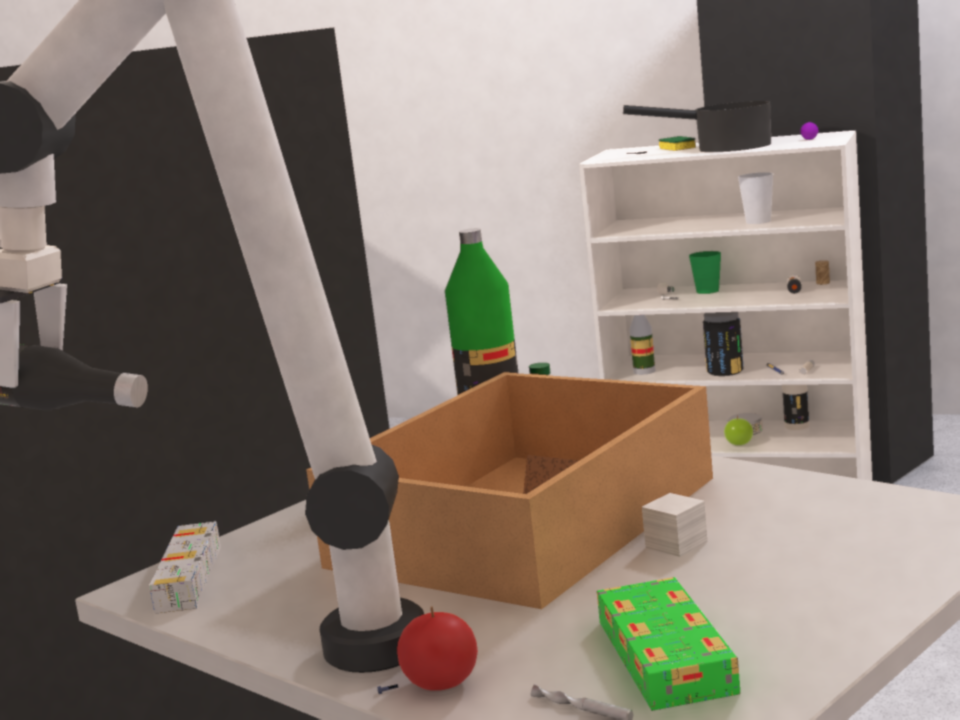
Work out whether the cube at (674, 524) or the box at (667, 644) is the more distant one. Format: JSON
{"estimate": "cube"}
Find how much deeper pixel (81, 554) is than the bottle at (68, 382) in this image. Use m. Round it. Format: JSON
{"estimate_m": 0.6}
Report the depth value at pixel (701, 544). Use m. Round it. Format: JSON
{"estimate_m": 1.5}
